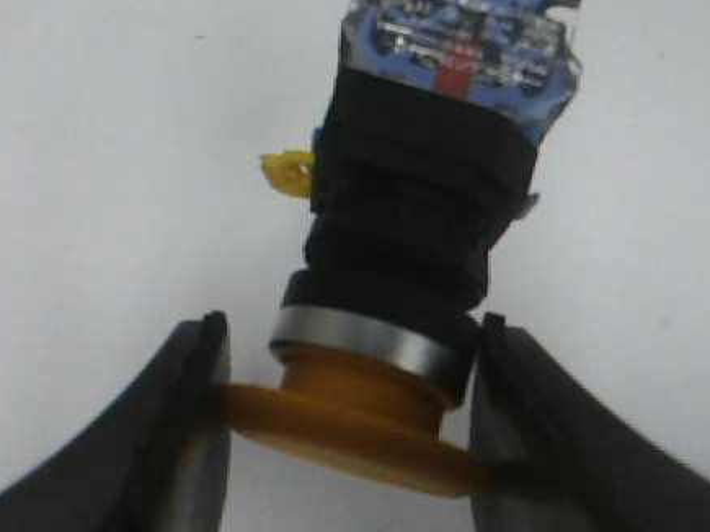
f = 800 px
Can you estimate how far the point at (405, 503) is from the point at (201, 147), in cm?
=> 10.0 cm
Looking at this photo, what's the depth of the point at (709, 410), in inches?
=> Its depth is about 7.4 in.
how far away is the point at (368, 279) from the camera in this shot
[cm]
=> Looks like 11.0 cm.
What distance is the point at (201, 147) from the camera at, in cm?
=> 20.5 cm.
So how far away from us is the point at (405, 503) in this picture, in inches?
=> Roughly 7.5 in from the viewpoint.
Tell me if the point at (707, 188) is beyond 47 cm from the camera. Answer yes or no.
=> No.
